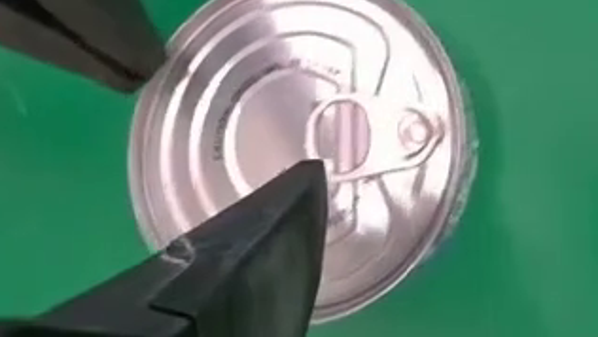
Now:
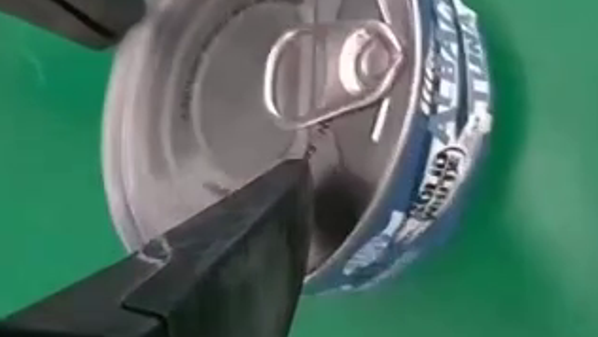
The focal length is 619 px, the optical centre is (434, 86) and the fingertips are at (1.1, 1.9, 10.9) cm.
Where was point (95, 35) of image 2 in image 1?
[120, 79]
